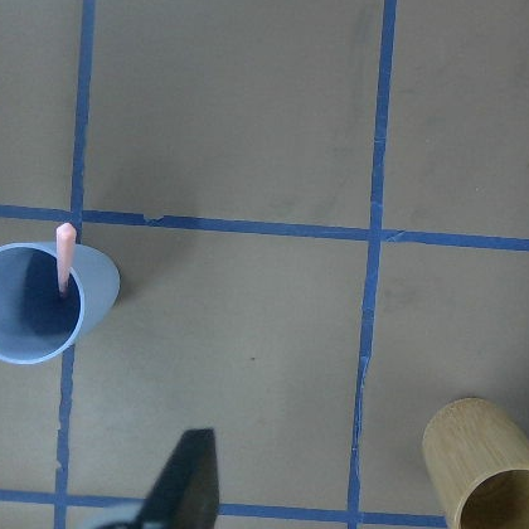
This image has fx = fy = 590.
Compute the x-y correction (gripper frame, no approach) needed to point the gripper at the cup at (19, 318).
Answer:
You'd move 250 millimetres left and 37 millimetres down.
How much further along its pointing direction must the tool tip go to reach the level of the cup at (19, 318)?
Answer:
Still 259 millimetres.
